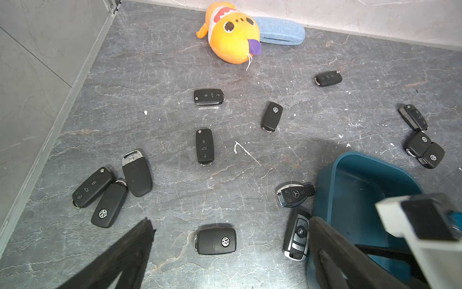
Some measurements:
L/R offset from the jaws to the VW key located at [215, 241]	0.9 inches left
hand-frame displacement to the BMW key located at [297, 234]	4.5 inches right, 6.8 inches down, 4.5 inches forward
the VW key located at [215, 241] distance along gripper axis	4.0 inches
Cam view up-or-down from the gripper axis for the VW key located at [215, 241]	down
